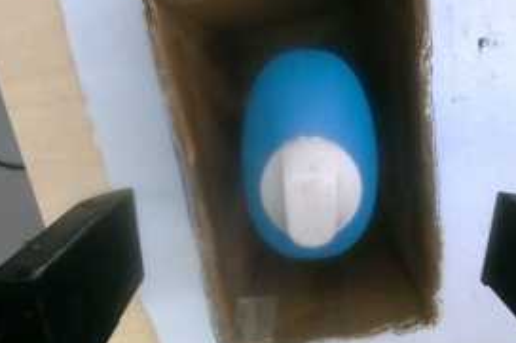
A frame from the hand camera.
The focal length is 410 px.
1. Which is shorter in length in real life, the white cap at (312, 186) or the blue bottle?
white cap
2. depth check: moving the cardboard box at (387, 268) to the blue bottle, does it go closer to the camera or farther from it?
closer
3. Pretend the robot grabs the blue bottle and brings it to the cardboard box at (387, 268). Does the gripper carry it left or right in the frame?
right
4. The white cap at (312, 186) doesn't move, so does the cardboard box at (387, 268) have to travel farther from the camera or closer to the camera to get to it?
closer
